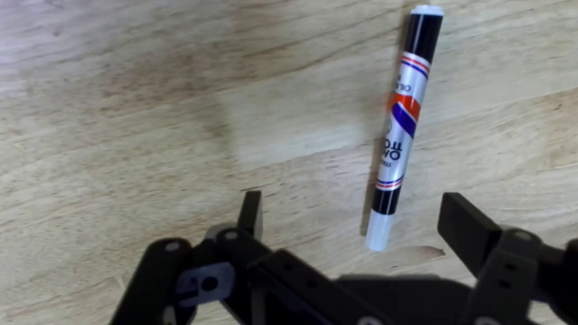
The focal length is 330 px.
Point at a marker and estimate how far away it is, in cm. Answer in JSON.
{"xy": [426, 17], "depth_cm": 16.3}
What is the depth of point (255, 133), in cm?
19.3
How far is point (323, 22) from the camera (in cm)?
17.3
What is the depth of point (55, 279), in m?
0.22
